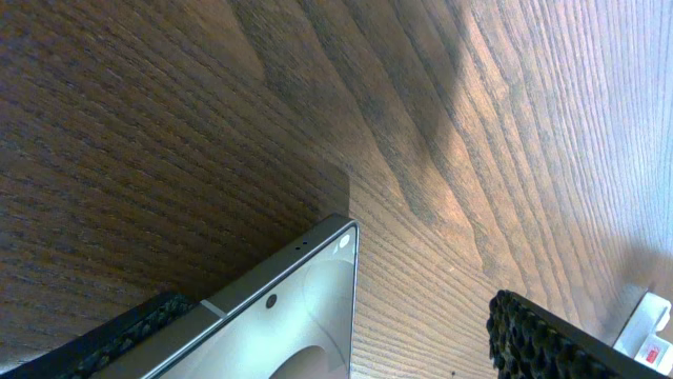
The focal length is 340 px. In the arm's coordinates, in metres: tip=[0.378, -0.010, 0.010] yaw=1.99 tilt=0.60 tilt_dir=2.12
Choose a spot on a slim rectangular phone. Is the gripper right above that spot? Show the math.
Slim rectangular phone: at (269, 331)
Spot straight below the gripper: (325, 299)
Gap right in the image ≈ -0.020 m
Gap up in the image ≈ 0.004 m
Image right, in the arm's axes = (cos(yaw), sin(yaw)) = (cos(1.99), sin(1.99)) = (-0.407, 0.913)
Image up, in the arm's axes = (-sin(yaw), cos(yaw)) = (-0.913, -0.407)
Move = gap right × image right + gap up × image up = -0.020 × (-0.407, 0.913) + 0.004 × (-0.913, -0.407) = (0.004, -0.020) m
Target = tip + move = (0.378, -0.010) + (0.004, -0.020) = (0.382, -0.030) m
Length of the move = √(0.004² + (-0.020)²) = 0.02040 m
Lined up (within 0.02 m)? 0.02040 ≥ 0.02, so no
